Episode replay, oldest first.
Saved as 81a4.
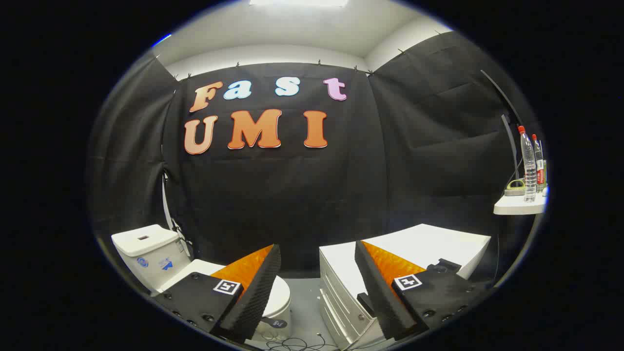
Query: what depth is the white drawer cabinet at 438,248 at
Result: About 0.40 m
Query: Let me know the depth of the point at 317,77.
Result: About 1.20 m
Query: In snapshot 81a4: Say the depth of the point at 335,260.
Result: About 0.50 m
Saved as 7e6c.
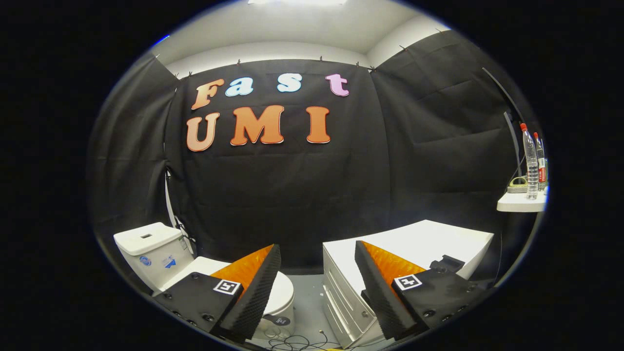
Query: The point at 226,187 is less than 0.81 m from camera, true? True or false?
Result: False
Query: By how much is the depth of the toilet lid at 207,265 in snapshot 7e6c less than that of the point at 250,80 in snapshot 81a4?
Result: 0.57 m
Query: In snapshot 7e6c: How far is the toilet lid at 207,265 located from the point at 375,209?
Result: About 1.34 m
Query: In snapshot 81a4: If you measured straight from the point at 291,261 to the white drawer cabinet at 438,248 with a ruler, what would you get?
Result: About 1.22 m
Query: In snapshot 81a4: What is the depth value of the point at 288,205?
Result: About 1.20 m
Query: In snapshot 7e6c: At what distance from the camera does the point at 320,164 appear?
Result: About 1.21 m
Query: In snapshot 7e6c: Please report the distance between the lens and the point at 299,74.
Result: About 1.15 m
